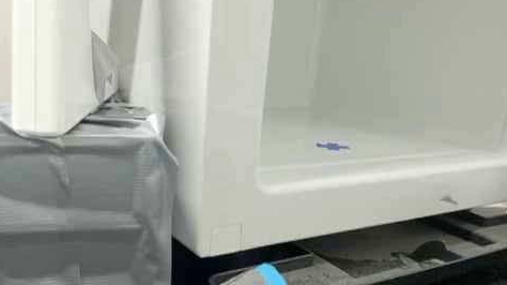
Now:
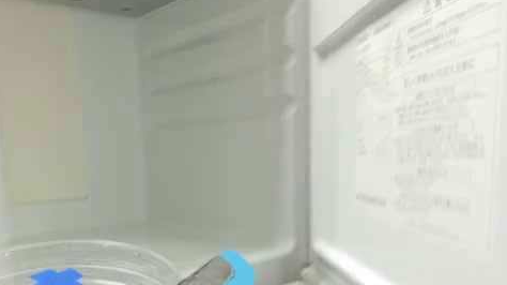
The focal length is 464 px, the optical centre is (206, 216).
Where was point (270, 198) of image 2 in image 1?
out of view
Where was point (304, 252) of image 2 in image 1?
out of view
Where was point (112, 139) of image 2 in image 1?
[289, 6]
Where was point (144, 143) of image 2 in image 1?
[324, 14]
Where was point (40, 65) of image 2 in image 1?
out of view
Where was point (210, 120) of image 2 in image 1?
out of view
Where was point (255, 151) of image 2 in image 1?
[501, 28]
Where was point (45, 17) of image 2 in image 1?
out of view
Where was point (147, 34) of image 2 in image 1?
out of view
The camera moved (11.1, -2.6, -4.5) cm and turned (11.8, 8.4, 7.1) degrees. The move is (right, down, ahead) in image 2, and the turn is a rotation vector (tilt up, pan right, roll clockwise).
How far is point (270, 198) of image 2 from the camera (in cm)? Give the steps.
In image 1: out of view, so can't triangulate
Depth: about 46.9 cm
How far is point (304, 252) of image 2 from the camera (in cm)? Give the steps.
In image 1: out of view, so can't triangulate
Depth: about 45.4 cm
